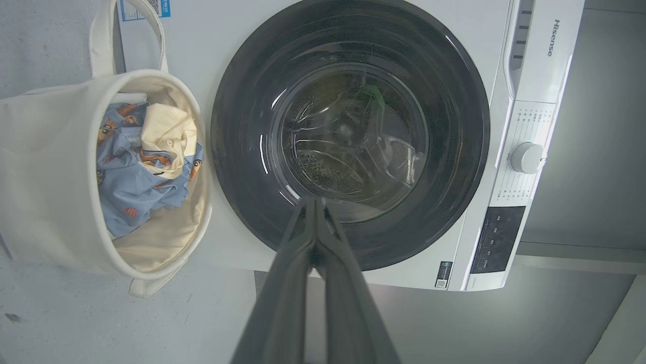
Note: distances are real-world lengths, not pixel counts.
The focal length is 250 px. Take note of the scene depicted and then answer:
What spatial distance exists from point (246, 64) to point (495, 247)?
669 millimetres

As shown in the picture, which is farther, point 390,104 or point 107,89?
point 390,104

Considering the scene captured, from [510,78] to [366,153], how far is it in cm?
29.9

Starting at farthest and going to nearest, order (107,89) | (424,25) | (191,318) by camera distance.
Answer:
(191,318) > (424,25) > (107,89)

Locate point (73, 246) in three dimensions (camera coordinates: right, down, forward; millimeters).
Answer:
(-314, 89, 297)

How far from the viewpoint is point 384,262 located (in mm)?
469

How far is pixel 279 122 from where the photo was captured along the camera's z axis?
495 millimetres

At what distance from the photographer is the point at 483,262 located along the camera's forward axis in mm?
592

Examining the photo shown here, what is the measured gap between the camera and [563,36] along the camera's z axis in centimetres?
42.2

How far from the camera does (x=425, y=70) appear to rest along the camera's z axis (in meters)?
0.416

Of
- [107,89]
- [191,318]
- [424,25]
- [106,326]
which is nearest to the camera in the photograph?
[107,89]

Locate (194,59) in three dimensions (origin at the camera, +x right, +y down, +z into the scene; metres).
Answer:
(-0.238, -0.217, 0.454)

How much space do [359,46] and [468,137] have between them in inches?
9.75

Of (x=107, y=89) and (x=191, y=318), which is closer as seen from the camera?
(x=107, y=89)

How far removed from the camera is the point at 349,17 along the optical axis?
389mm

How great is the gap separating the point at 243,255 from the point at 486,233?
57.5 cm

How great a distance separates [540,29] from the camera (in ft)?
1.373

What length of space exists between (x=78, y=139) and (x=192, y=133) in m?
0.161

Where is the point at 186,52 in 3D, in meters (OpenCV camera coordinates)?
(-0.253, -0.229, 0.451)

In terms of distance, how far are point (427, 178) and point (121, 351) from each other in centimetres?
81.4

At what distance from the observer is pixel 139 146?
32.1 cm

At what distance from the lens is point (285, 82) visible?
0.456 metres
